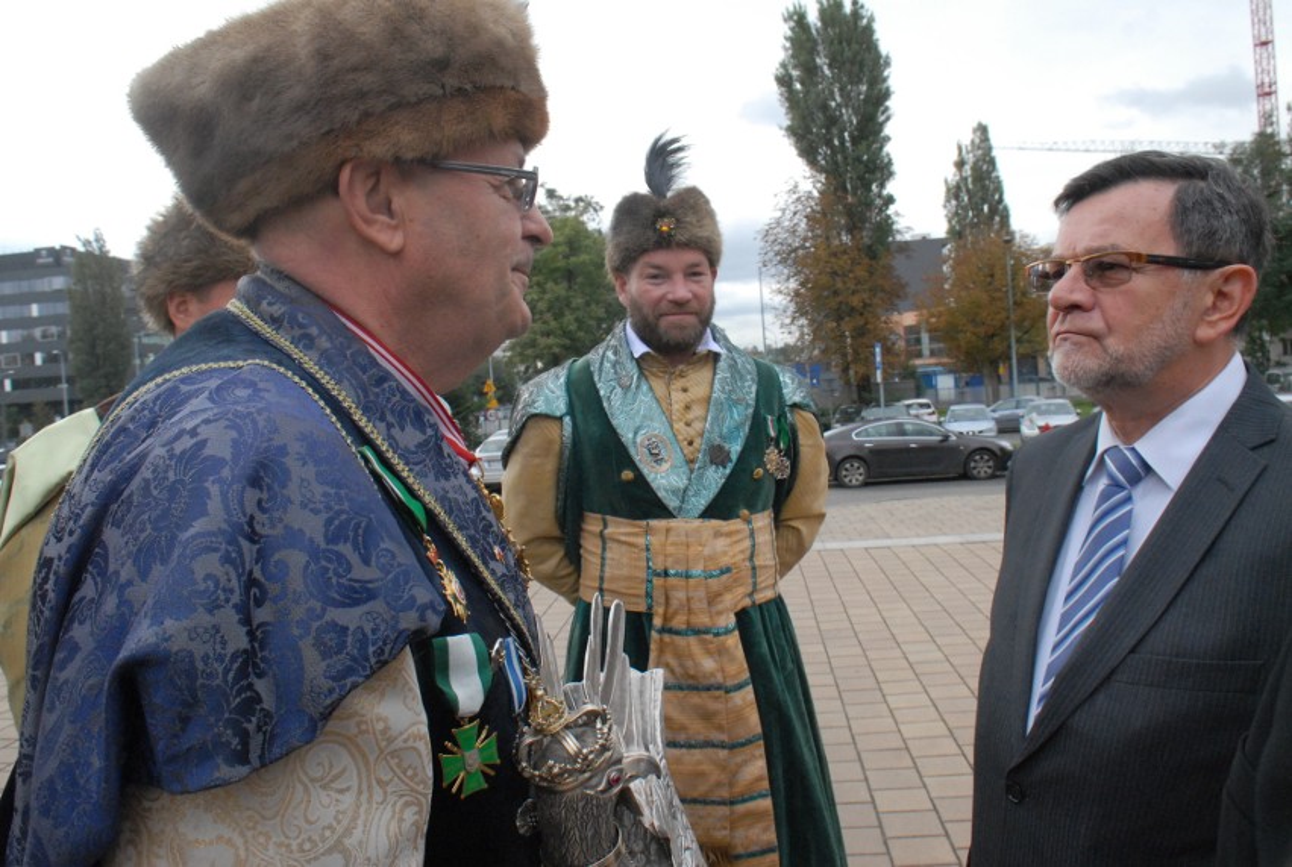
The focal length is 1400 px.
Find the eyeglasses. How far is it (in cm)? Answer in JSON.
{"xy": [1109, 269], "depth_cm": 113.1}
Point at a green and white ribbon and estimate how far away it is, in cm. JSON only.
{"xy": [463, 672], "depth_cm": 79.6}
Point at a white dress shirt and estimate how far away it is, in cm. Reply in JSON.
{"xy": [1145, 496], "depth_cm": 110.9}
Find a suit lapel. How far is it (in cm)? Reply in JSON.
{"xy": [1165, 555], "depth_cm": 102.1}
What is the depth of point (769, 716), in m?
1.509
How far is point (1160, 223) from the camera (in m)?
1.118
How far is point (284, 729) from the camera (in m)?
0.714
